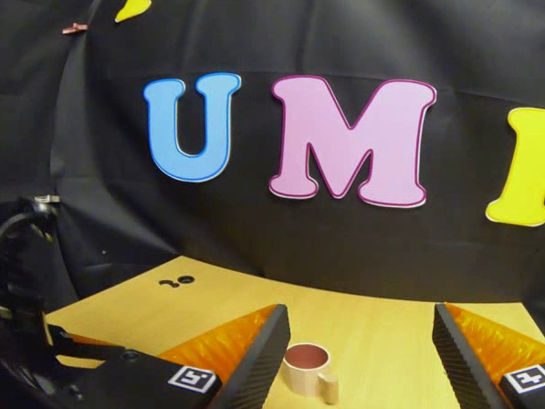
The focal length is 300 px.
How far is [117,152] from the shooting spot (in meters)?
0.745

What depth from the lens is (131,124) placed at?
701mm

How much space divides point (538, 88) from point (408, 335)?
57.3 centimetres

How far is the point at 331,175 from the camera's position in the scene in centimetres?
52.7

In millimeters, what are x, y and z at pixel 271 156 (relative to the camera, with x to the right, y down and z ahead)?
(-4, -104, 566)

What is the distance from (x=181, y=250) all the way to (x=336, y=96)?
0.606 meters

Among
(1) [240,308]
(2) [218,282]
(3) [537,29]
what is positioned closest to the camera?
(3) [537,29]

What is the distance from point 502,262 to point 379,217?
283mm

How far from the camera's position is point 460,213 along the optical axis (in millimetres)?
452

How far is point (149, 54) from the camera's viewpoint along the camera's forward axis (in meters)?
0.615

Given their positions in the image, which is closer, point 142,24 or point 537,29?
point 537,29

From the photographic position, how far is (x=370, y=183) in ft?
1.643

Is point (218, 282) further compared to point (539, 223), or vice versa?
point (218, 282)

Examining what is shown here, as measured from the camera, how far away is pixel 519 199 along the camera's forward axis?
0.390m

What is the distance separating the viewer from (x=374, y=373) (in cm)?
37.3

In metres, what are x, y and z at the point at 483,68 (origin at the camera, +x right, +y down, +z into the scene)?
(0.341, -0.265, 0.351)

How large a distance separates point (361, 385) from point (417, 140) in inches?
18.38

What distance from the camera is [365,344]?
446 mm

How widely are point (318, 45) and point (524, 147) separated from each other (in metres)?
0.430

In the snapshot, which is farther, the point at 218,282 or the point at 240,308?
the point at 218,282

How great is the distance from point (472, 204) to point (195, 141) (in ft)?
1.908

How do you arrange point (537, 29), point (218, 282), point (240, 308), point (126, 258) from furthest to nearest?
point (126, 258), point (218, 282), point (240, 308), point (537, 29)

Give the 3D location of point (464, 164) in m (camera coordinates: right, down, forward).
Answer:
(0.326, -0.075, 0.423)
